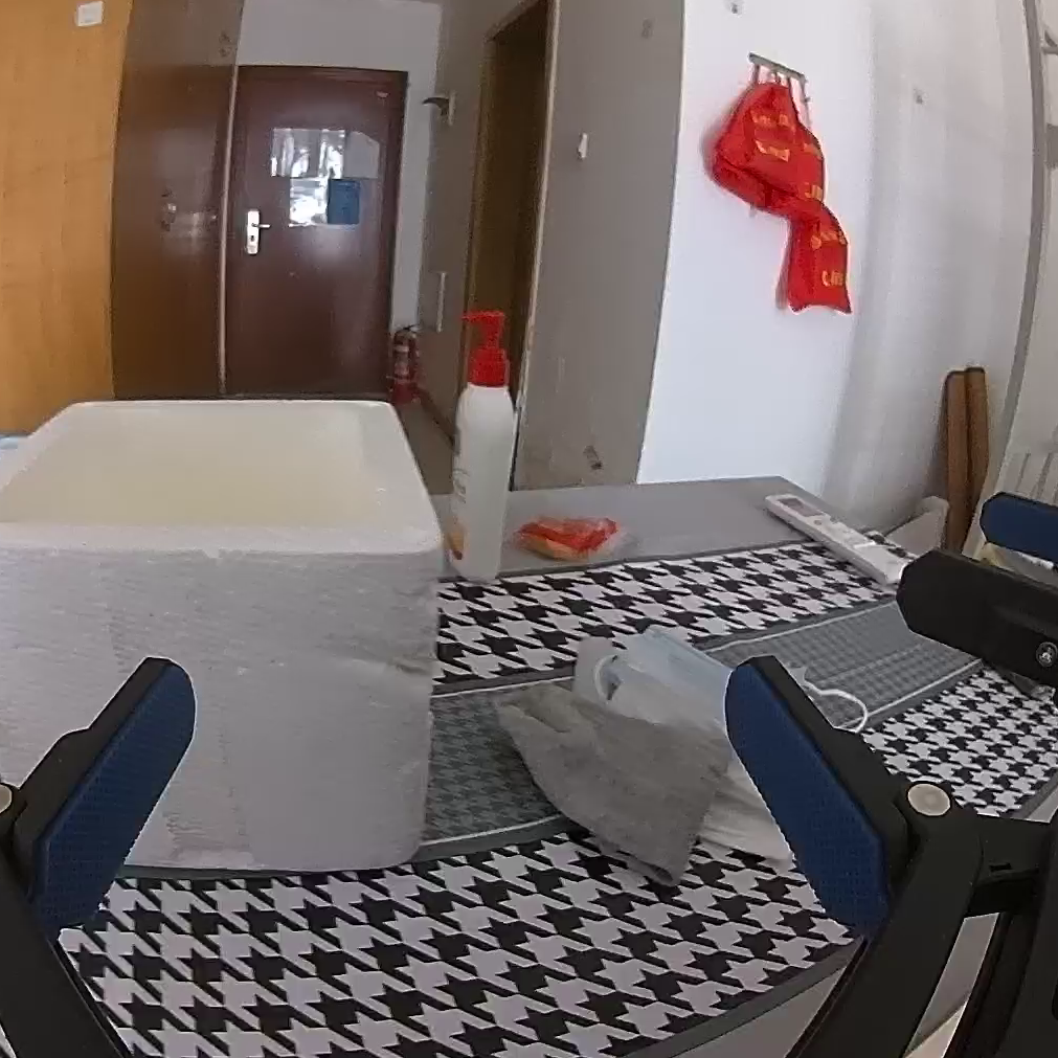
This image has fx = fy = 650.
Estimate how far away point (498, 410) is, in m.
0.451
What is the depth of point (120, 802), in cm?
7.6
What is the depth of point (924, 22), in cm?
132.3
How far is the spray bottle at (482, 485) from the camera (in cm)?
48.1
